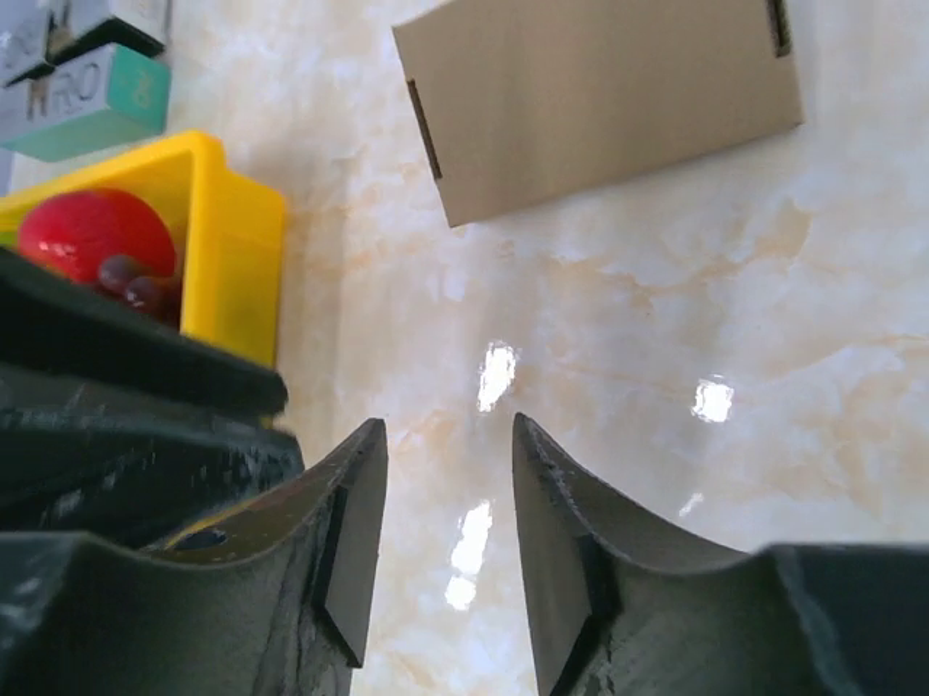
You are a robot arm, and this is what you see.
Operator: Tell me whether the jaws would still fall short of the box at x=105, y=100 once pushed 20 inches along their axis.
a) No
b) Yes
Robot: a)
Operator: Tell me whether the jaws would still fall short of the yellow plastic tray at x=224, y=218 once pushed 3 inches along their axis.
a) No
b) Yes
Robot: b)
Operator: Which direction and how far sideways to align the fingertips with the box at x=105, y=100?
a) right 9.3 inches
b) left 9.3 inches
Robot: b)
